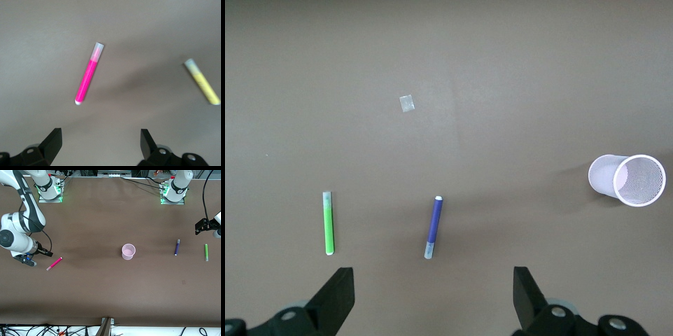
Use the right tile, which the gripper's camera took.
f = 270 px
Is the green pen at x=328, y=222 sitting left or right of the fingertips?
The answer is left.
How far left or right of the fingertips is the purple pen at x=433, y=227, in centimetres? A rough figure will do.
3 cm to the left, approximately.
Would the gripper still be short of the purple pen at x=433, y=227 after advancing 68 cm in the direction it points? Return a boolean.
False
